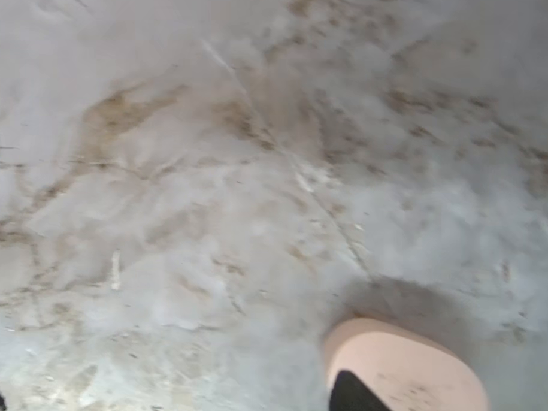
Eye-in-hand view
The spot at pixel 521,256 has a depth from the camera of 0.21 m.
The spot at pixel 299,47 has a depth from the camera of 0.20 m.
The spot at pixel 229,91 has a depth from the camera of 0.20 m.
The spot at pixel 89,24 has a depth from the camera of 0.19 m.
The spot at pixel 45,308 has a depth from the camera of 0.19 m.
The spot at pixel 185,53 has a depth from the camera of 0.19 m.
